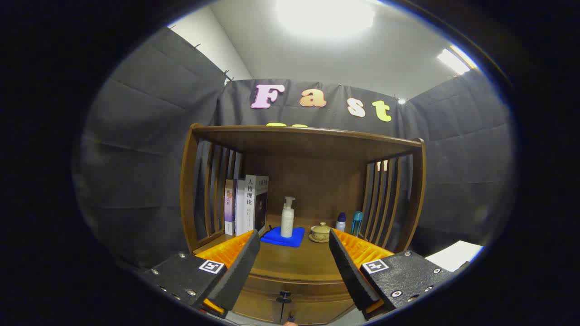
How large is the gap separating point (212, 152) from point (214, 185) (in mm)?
122

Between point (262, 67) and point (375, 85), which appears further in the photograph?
point (262, 67)

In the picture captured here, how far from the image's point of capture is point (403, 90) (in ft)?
5.417

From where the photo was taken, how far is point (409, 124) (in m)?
1.001

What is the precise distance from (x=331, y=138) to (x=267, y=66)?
115.54 inches

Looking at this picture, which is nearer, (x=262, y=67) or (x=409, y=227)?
(x=409, y=227)

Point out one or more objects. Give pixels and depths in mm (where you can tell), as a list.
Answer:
- white pump bottle [287,218]: 491 mm
- dark cap [342,215]: 477 mm
- countertop [294,260]: 347 mm
- wooden cabinet [302,149]
- small dark knob [284,298]
- small lidded ceramic pot [321,231]: 467 mm

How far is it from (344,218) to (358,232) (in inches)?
4.32

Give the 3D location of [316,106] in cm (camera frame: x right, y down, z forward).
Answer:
(19.1, -62.7, 117.3)

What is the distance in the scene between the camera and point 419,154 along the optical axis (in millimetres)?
238

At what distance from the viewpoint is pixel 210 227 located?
0.397 meters

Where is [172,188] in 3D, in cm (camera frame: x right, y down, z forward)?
(-80.3, 14.5, 73.3)

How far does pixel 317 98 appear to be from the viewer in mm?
1194

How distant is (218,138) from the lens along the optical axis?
351 millimetres

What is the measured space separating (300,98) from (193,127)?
3.734 ft

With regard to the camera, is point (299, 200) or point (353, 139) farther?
point (299, 200)

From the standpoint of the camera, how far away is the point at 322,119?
114.1cm

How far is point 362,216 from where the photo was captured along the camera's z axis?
47.7 cm
